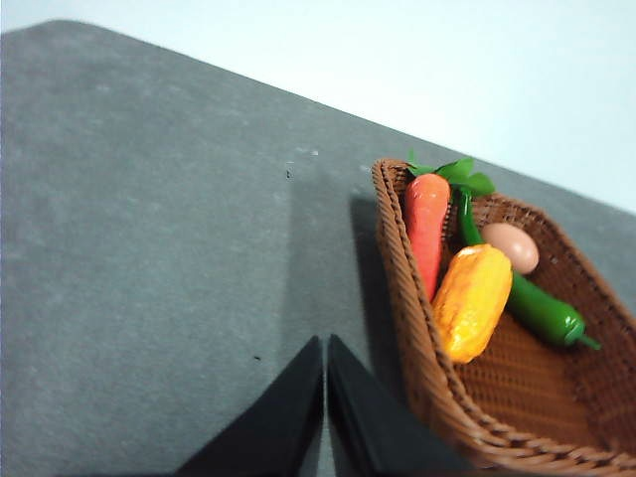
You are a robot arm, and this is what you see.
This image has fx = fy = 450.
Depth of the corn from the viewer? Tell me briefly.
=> The distance from the camera to the corn is 293mm.
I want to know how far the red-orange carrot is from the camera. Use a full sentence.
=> Relative to the camera, the red-orange carrot sits at a depth of 370mm.
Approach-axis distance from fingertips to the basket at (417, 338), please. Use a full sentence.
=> The remaining forward travel before the fingers are even with the basket is 97mm.
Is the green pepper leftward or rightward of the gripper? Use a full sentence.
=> Aligning the TCP with the green pepper requires a shift to the right.
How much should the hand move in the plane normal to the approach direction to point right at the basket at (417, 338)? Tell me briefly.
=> You'd move 47mm to the right and 60mm down.
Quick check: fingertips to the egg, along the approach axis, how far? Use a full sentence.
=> In the pointing direction, the distance still to close between the jaws and the egg is 281mm.
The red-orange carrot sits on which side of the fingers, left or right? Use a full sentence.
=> For alignment with the red-orange carrot, the direction of travel is right.
